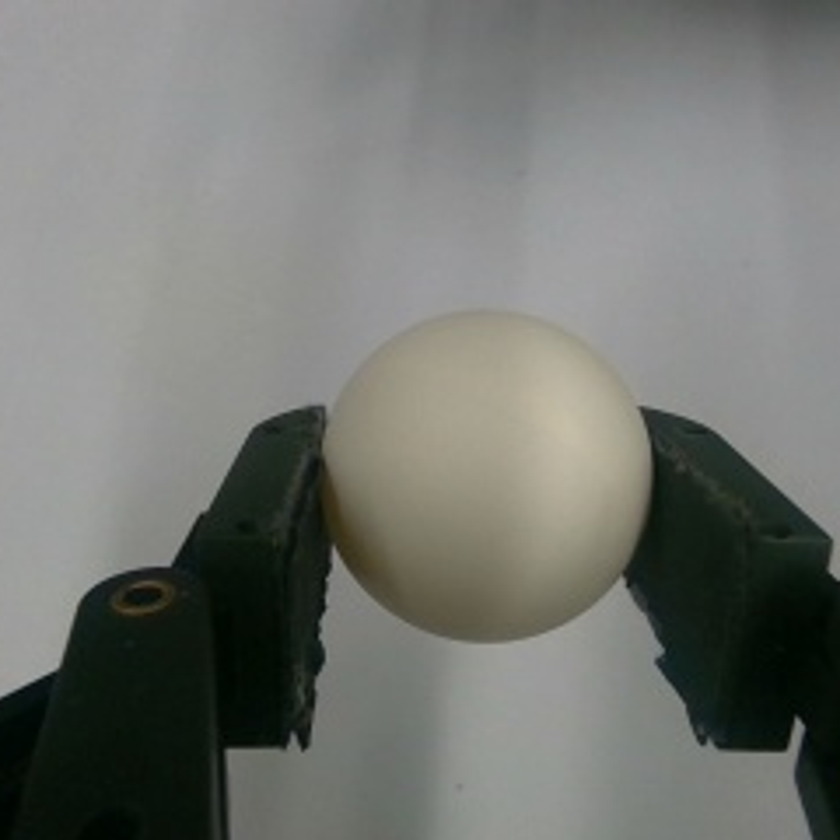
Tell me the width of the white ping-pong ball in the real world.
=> 3.7 cm
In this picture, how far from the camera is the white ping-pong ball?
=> 8.0 cm
